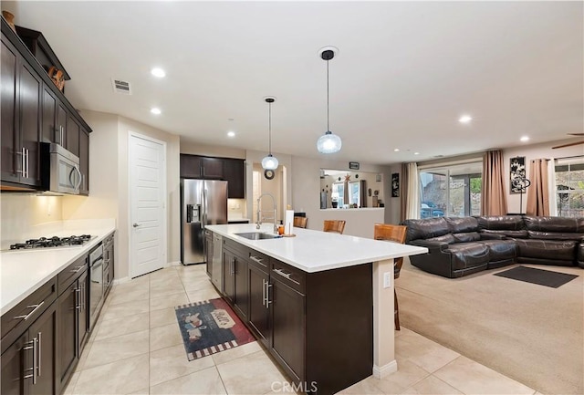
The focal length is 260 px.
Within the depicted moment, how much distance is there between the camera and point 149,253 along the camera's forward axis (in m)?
4.61

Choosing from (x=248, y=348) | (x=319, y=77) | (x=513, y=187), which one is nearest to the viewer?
(x=248, y=348)

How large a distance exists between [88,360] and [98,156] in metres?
2.97

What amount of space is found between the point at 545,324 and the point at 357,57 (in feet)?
10.9

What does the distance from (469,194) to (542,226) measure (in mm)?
2283

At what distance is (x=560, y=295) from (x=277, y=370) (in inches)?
160

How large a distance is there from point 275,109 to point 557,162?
6739 millimetres

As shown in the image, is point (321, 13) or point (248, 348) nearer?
point (321, 13)

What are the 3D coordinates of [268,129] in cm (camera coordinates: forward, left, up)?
(487, 44, 128)

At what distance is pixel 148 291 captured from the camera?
3709 mm

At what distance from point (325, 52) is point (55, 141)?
267 centimetres

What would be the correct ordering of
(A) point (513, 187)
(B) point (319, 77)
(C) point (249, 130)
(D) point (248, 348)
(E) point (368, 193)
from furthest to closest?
1. (E) point (368, 193)
2. (A) point (513, 187)
3. (C) point (249, 130)
4. (B) point (319, 77)
5. (D) point (248, 348)

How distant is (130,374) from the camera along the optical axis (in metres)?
1.95

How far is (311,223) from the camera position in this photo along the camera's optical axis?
304 inches

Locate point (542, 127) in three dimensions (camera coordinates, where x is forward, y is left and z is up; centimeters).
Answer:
(470, -457, 128)

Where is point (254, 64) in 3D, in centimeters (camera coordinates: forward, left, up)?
(255, 38, 132)

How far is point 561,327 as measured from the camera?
2613 millimetres

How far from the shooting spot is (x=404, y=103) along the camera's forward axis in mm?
3584

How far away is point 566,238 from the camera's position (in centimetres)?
510

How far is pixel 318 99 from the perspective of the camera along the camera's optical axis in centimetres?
342

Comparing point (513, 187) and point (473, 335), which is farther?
point (513, 187)

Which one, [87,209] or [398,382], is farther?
[87,209]

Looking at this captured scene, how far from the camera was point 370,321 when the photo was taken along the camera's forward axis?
74.0 inches
